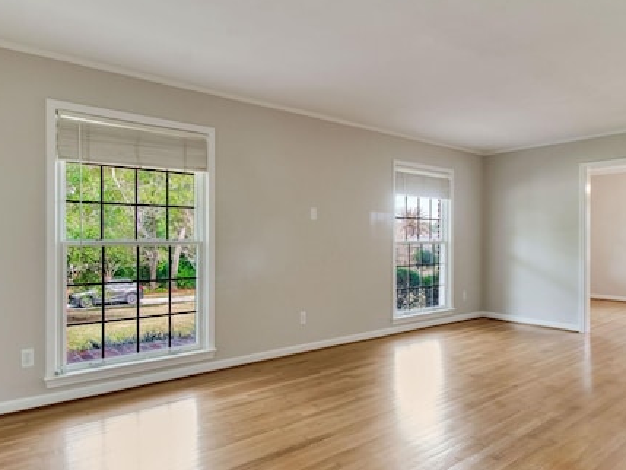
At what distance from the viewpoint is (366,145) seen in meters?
5.26

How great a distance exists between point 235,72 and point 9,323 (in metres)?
2.44

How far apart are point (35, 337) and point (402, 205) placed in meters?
4.17

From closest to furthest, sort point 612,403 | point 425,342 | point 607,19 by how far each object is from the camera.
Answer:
point 607,19 → point 612,403 → point 425,342

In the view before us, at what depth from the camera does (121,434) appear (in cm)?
276

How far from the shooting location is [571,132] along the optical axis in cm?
536

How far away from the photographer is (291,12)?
261 centimetres

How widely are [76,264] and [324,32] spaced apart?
8.05 feet

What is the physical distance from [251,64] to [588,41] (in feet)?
7.69

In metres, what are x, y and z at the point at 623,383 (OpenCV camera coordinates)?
(2.60, 1.24, 3.59)

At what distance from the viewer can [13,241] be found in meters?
3.15

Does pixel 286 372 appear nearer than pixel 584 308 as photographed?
Yes

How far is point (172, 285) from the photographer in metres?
3.90

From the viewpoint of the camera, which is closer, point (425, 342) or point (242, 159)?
point (242, 159)

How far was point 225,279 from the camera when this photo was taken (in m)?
4.11

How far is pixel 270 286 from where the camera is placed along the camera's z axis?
4.41 m

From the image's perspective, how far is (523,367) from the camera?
4081 mm

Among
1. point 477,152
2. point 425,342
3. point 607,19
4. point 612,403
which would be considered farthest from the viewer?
point 477,152

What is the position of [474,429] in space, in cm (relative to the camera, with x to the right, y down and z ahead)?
(102, 123, 274)

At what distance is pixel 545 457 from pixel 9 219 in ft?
12.0

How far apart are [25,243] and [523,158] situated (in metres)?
5.97

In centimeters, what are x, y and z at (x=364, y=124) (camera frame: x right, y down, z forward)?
(60, -127, 515)

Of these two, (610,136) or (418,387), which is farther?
(610,136)
